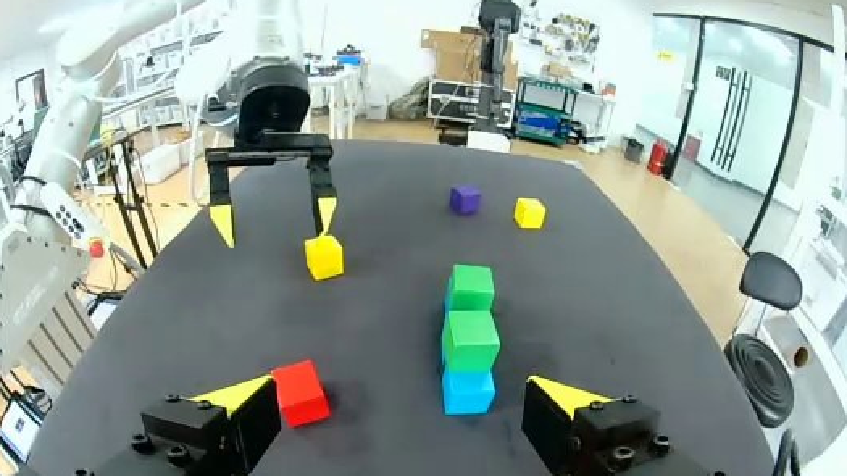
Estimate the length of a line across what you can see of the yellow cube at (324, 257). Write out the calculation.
True span: about 3.9 cm
Edge pixels: (319, 236), (329, 276)
Apparent span = sqrt((329 - 319)^2 + (276 - 236)^2) = 41 px
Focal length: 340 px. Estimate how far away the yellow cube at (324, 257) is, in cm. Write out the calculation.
Distance from the camera = focal length * true span / apparent span = 340 * 3.9 / 41 = 32.3 cm
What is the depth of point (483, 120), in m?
2.364
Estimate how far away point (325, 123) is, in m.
3.244
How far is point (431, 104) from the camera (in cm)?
355.3
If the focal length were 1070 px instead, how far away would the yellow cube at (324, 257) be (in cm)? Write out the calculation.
Distance from the camera = focal length * true span / apparent span = 1070 * 3.9 / 41 = 101.8 cm
